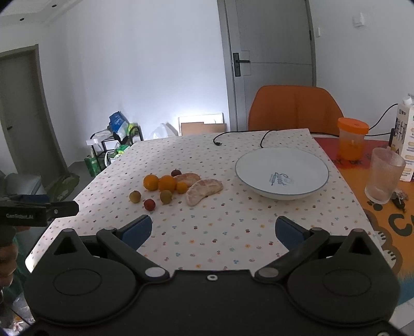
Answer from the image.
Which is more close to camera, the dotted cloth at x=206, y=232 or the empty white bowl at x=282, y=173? The dotted cloth
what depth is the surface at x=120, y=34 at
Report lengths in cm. 152.2 cm
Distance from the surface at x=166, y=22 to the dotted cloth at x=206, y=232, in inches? 78.6 in
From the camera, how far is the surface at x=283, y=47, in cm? 145.0 cm
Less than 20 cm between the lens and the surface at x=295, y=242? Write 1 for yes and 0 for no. 1
